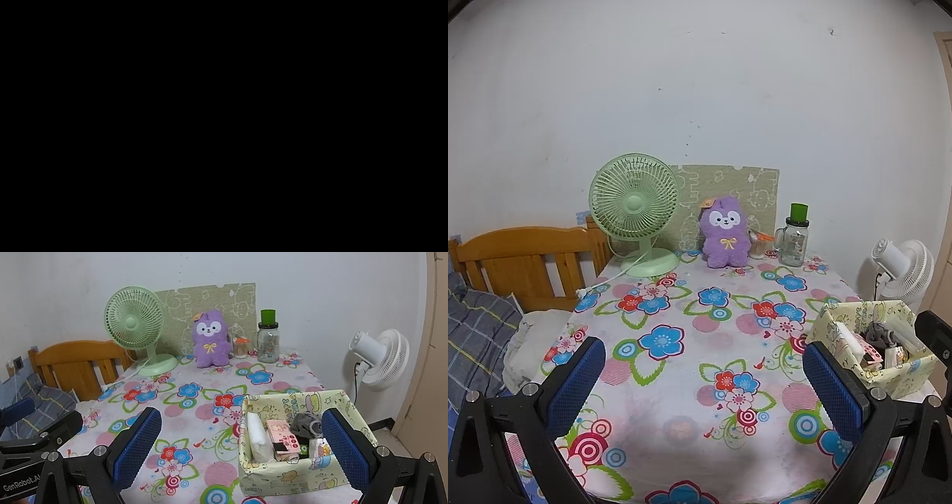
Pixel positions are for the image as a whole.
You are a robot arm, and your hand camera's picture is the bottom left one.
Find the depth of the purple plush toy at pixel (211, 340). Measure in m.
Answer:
Looks like 0.685 m.
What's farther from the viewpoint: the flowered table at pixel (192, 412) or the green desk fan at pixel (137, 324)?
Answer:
The green desk fan is the farther one.
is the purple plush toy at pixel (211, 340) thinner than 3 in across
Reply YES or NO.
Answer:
NO
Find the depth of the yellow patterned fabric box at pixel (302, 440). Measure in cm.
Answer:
29.5 cm, roughly.
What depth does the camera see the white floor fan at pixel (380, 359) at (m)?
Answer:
Maybe 0.653 m.
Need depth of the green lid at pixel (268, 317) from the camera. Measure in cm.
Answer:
It's roughly 64.9 cm from the lens.
